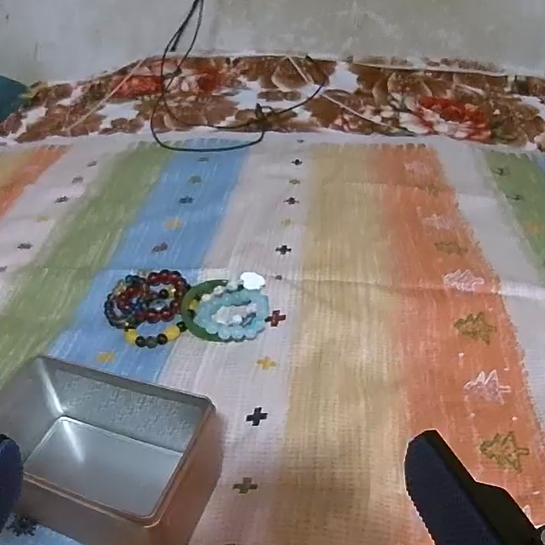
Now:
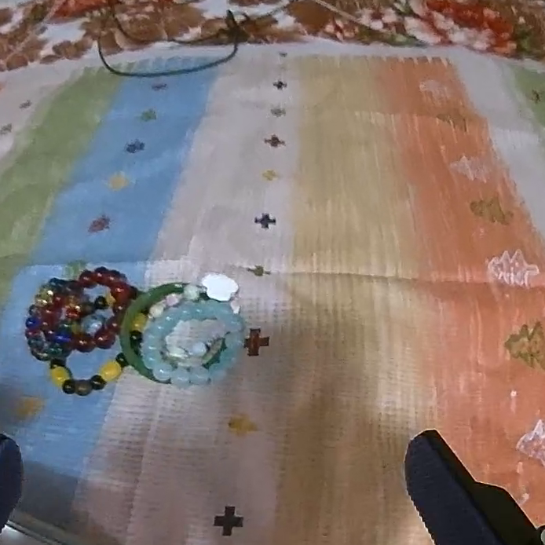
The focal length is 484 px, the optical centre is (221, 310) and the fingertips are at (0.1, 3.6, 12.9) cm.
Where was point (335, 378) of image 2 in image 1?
[330, 339]
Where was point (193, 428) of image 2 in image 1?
[231, 365]
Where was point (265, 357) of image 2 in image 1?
[282, 326]
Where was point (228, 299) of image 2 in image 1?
[259, 288]
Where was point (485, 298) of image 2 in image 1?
[440, 297]
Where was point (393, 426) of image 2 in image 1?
[371, 370]
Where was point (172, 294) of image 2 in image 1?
[218, 286]
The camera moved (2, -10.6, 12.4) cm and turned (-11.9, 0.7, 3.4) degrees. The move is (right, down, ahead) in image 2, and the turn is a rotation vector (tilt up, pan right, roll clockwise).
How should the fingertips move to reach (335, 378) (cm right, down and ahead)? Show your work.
In image 1: (330, 339)
Lens distortion: small
Without the rotation = (330, 339) rotated by (11.9, -0.7, -3.4) degrees = (323, 232)
Shift in y = 232 - 378 = -146 px
Pixels from centre = 232 - 310 = -78 px
Depth = (focal length * move down - pixels from centre * move ahead) / shift = (484 * (-10.6) - (-78) * 12.4) / (-146) = (-5130.4 - (-967.2)) / (-146) = -4163.2 / (-146) = 28.5 cm
Right of the camera ~ 6.9 cm
Down from the camera ~ 4.1 cm
From the fingertips = (right, down, depth) - fingertips = (6.9, 4.1, 28.5) - (0.1, 3.6, 12.9) = (6.8, 0.5, 15.6) cm
Between the fingers? no
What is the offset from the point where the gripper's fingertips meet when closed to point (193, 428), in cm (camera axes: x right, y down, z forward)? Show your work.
In image 1: (231, 365)
Lens distortion: small
Without the rotation = (231, 365) rotated by (11.9, -0.7, -3.4) degrees = (225, 264)
Shift in y = 264 - 428 = -164 px
Pixels from centre = 264 - 310 = -46 px
Depth = (focal length * move down - pixels from centre * move ahead) / shift = (484 * (-10.6) - (-46) * 12.4) / (-164) = (-5130.4 - (-570.4)) / (-164) = -4560 / (-164) = 27.8 cm
Right of the camera = (x - centre x) * depth / focal length = (193 - 221) * 27.8 / 484 = -1.6 cm
Down from the camera = (y - centre y) * depth / focal length = (428 - 310) * 27.8 / 484 = 6.8 cm
From the fingertips = (right, down, depth) - fingertips = (-1.6, 6.8, 27.8) - (0.1, 3.6, 12.9) = (-1.7, 3.2, 14.9) cm
Between the fingers? no
